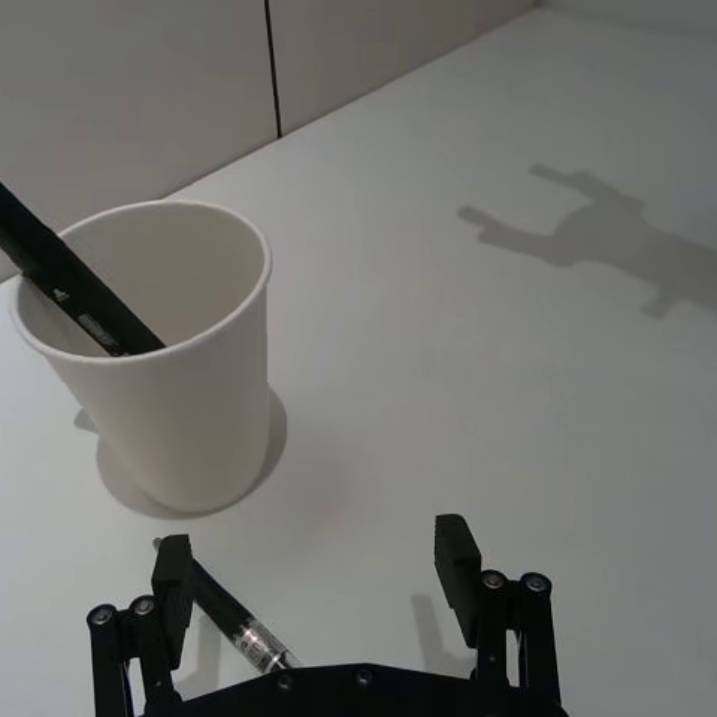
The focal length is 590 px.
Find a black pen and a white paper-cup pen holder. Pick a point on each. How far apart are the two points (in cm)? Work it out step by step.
Black pen: at (51, 265), depth: about 20.2 cm
White paper-cup pen holder: at (184, 413), depth: about 20.0 cm
Difference in the image plane: about 6.9 cm
Depth difference = 20.2 - 20.0 = 0.2 cm
Distance = sqrt(difference in the image plane^2 + depth difference^2) = sqrt(6.9^2 + 0.2^2) = 6.9 cm
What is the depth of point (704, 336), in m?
0.31
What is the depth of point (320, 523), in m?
0.24
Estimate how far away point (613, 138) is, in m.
0.48
